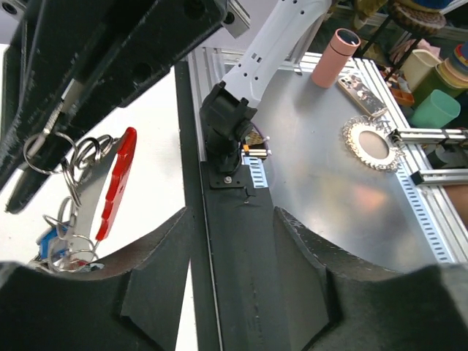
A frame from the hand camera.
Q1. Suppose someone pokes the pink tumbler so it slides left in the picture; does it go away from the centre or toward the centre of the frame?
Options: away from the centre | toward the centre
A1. toward the centre

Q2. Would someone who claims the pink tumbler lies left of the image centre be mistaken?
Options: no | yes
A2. yes

